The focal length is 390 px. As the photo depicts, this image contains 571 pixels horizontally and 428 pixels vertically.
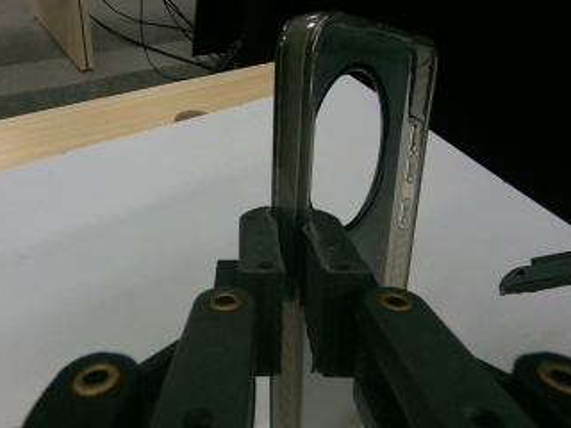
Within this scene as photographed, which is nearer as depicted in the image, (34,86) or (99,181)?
(99,181)

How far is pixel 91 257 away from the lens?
0.270 metres

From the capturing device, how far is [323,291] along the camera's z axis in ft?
0.262

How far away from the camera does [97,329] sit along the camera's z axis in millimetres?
238

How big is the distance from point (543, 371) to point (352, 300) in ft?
0.106

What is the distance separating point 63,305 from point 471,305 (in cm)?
31.1

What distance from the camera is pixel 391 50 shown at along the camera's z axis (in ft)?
0.403

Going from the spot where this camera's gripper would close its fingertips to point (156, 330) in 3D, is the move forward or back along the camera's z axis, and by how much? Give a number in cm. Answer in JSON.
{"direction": "forward", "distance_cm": 13.4}

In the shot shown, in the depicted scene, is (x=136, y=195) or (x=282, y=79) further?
(x=136, y=195)

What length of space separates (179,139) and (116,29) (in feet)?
5.930

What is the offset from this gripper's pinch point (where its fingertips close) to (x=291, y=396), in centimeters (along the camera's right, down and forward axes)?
(0.1, 4.8, 0.3)

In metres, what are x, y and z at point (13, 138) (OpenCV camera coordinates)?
(-0.265, -0.074, 0.356)

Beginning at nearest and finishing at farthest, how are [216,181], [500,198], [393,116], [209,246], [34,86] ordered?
1. [393,116]
2. [209,246]
3. [216,181]
4. [500,198]
5. [34,86]

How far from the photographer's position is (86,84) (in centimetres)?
149.2

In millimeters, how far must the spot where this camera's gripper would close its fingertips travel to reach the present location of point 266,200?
242

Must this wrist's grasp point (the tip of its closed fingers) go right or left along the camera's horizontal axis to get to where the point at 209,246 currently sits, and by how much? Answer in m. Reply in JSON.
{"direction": "left", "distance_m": 0.061}

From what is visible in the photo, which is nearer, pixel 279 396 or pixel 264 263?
pixel 264 263

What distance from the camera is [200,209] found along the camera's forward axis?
1.071ft

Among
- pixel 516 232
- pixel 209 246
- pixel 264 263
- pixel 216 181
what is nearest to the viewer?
pixel 264 263

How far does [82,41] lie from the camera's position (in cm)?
145.0

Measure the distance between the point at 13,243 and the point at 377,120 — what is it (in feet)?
1.340

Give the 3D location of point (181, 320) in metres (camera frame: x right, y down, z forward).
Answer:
(-0.071, 0.072, 0.257)

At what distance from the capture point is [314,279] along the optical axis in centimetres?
8.8

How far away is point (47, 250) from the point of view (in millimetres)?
264

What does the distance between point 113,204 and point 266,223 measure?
245mm

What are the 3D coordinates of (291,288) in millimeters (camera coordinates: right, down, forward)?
(2, 20, 107)
